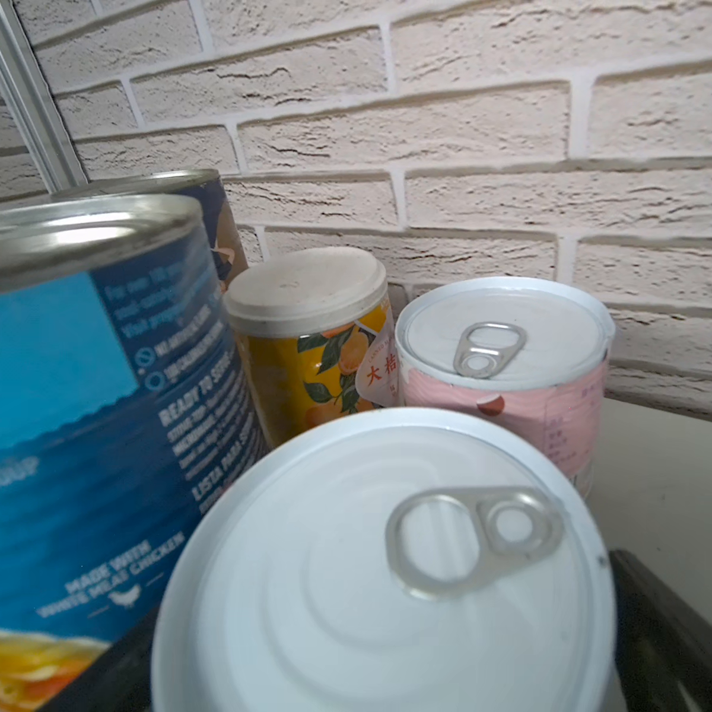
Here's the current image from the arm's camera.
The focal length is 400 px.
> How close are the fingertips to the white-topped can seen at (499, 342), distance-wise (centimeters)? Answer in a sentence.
The distance separating the white-topped can seen at (499, 342) from the fingertips is 7.3 cm.
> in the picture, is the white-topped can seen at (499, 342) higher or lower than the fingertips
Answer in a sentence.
The white-topped can seen at (499, 342) is higher in the picture.
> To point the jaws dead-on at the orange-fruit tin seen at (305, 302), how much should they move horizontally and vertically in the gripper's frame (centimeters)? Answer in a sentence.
To center the orange-fruit tin seen at (305, 302) on the tool axis, the gripper moves 3.7 cm left and 3.7 cm up.
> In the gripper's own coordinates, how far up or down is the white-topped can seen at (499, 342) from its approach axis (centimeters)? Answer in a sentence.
The gripper's vertical error to the white-topped can seen at (499, 342), expressed in its own frame, is 2.8 cm up.
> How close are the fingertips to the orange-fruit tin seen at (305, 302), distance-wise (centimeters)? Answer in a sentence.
The distance separating the orange-fruit tin seen at (305, 302) from the fingertips is 8.9 cm.
